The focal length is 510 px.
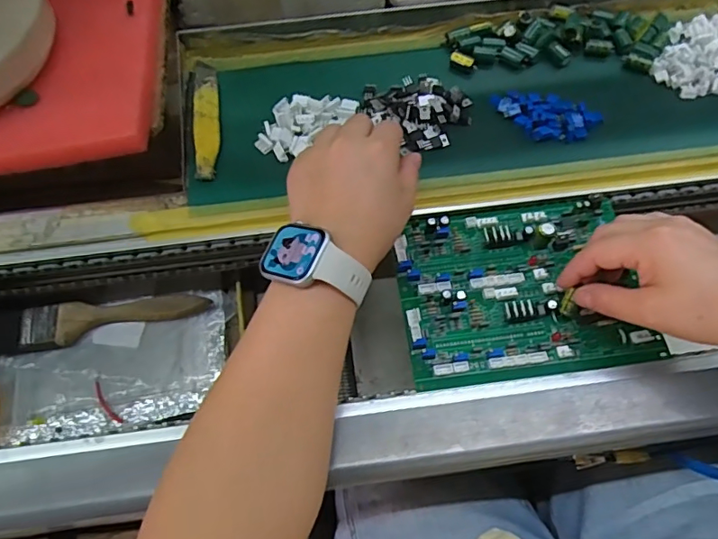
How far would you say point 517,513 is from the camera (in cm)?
48.7

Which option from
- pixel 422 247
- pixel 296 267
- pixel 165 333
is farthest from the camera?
pixel 165 333

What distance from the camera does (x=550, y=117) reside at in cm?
42.7

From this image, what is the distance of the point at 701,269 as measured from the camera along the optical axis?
0.29 metres

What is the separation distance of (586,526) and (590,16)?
0.47 m

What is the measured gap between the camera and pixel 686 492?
45.0 cm

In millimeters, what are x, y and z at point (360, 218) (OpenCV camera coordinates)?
(1, -30, 304)

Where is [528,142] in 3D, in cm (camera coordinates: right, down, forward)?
(13.9, -10.4, 42.2)

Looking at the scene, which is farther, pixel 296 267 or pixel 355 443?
pixel 355 443

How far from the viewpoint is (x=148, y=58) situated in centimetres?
43.0

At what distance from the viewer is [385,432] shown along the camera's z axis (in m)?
0.33

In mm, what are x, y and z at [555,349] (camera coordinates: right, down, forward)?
(137, 55, 357)

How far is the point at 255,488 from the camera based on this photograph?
26.6 cm

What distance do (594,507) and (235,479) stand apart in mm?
376

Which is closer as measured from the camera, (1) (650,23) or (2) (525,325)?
(2) (525,325)

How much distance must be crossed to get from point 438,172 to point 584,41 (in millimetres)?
203

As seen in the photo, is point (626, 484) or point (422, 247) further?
point (626, 484)

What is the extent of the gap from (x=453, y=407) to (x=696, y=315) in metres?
0.15

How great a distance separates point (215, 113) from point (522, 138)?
259mm

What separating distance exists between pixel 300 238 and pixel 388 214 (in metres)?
0.06

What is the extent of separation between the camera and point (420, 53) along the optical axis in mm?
473

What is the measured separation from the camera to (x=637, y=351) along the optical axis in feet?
1.17

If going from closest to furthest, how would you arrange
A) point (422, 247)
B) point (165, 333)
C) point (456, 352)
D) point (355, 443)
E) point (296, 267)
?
point (296, 267) < point (355, 443) < point (456, 352) < point (422, 247) < point (165, 333)
